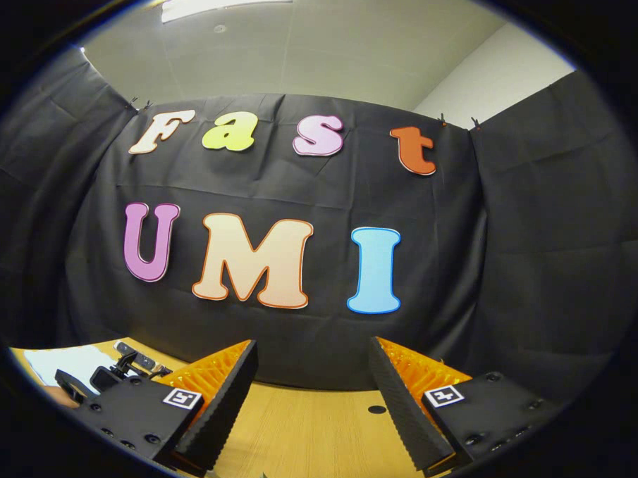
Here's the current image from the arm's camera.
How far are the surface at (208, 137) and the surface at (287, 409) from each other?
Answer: Going straight from the surface at (208, 137) to the surface at (287, 409) covers 1.14 m.
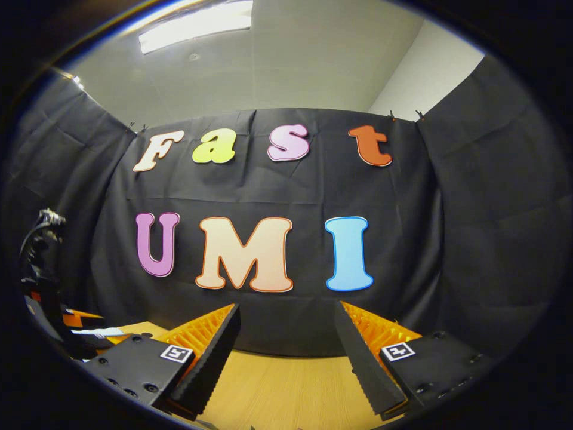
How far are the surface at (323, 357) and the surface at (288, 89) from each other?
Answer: Going straight from the surface at (323, 357) to the surface at (288, 89) covers 2.54 m.
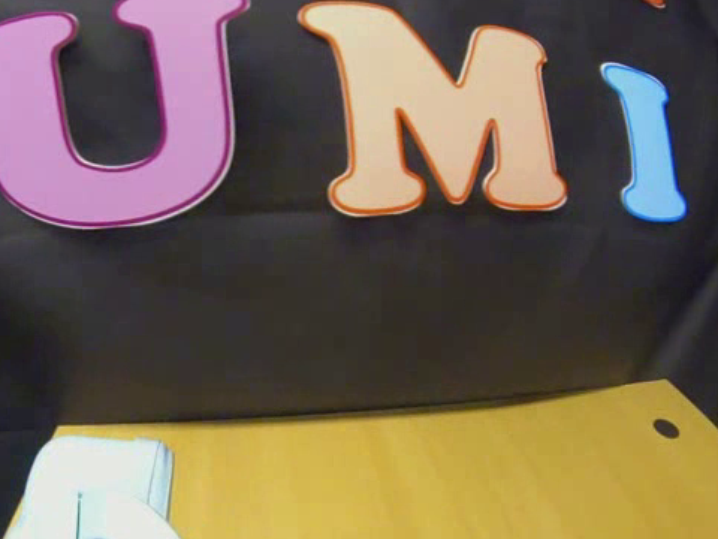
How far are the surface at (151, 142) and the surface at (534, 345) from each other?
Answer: Going straight from the surface at (151, 142) to the surface at (534, 345) covers 0.61 m.
